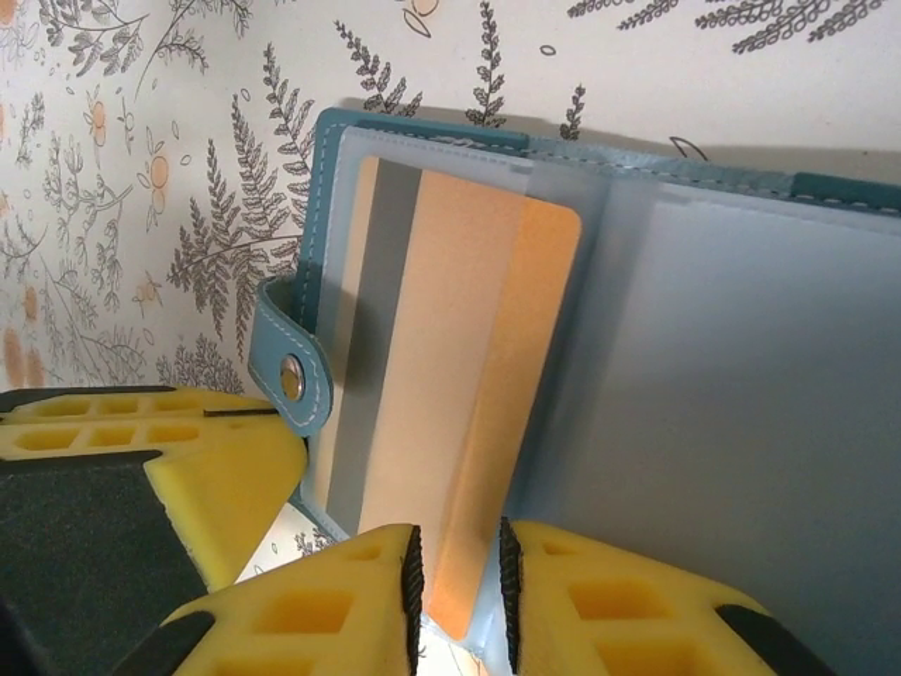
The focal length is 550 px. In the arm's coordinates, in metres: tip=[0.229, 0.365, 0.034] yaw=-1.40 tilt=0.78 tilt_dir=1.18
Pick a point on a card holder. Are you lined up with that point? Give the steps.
Card holder: at (690, 309)
Spot straight below the gripper: (488, 532)
Offset right in the image ≈ 0.034 m
Offset up in the image ≈ 0.040 m
Image right, in the arm's axes = (cos(yaw), sin(yaw)) = (cos(-1.40), sin(-1.40)) = (0.170, -0.985)
Image up, in the arm's axes = (-sin(yaw), cos(yaw)) = (0.985, 0.170)
Move = offset right × image right + offset up × image up = 0.034 × (0.170, -0.985) + 0.040 × (0.985, 0.170) = (0.045, -0.027) m
New position = tip + move = (0.229, 0.365) + (0.045, -0.027) = (0.274, 0.338) m
Length of the move = √(0.045² + (-0.027)²) = 0.052 m
Lined up (within 0.02 m)? 0.052 ≥ 0.02, so no
